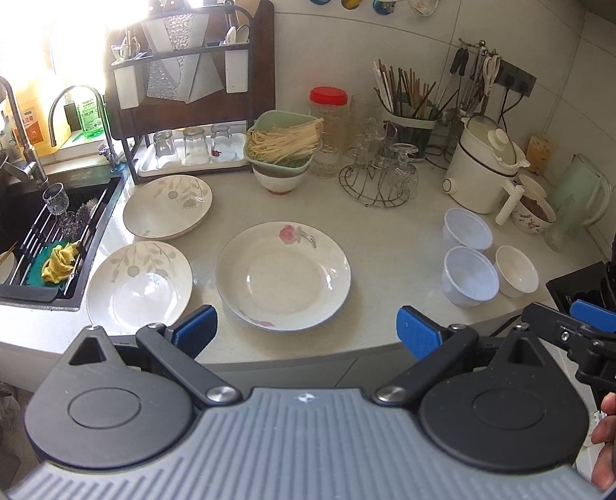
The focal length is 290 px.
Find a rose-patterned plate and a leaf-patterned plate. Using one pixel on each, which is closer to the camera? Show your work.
Rose-patterned plate: pixel (283, 275), depth: about 45.7 cm
Leaf-patterned plate: pixel (139, 282), depth: about 41.2 cm
Depths: 41.2 < 45.7
Answer: leaf-patterned plate
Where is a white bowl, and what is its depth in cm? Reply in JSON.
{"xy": [516, 270], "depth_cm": 50.3}
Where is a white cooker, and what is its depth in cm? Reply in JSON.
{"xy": [483, 165], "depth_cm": 55.0}
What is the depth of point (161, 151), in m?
0.62
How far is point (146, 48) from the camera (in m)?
0.39
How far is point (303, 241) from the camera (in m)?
0.49
